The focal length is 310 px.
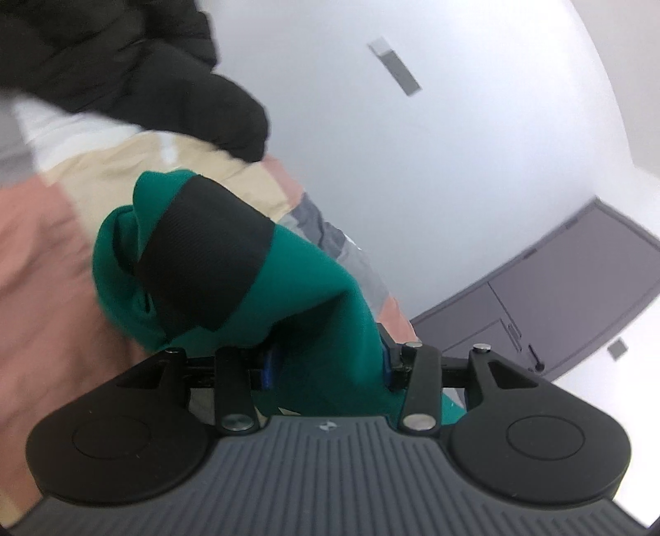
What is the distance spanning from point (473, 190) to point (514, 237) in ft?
1.530

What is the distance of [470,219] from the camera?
1.749 m

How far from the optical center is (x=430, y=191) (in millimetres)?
1688

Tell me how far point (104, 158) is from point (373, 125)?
149.3 cm

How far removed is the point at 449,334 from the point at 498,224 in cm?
76.8

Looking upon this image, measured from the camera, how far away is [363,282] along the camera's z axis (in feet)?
2.354

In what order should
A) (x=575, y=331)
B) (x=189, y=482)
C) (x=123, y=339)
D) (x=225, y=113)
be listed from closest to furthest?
(x=189, y=482) < (x=123, y=339) < (x=225, y=113) < (x=575, y=331)

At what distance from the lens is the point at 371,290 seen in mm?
723

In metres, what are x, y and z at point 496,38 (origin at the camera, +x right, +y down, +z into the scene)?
(0.947, -1.254, 1.184)

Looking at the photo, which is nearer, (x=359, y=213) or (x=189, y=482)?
(x=189, y=482)

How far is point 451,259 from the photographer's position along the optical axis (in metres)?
1.889

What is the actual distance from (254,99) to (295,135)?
1.087 metres

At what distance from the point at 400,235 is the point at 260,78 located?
1228 mm

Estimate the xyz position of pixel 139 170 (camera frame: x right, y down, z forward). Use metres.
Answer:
(-0.232, -0.113, 0.314)

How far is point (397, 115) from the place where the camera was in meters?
1.493

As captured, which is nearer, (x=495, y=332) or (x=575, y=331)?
(x=575, y=331)

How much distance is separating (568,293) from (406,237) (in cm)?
105.8

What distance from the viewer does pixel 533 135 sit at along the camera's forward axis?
1437 millimetres

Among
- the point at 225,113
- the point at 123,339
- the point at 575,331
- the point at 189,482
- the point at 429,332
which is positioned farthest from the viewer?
the point at 429,332

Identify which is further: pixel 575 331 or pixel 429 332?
pixel 429 332

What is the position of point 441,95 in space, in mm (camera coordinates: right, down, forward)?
(618, -908, 1409)

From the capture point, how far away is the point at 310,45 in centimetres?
132.0

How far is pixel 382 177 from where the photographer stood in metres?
1.674
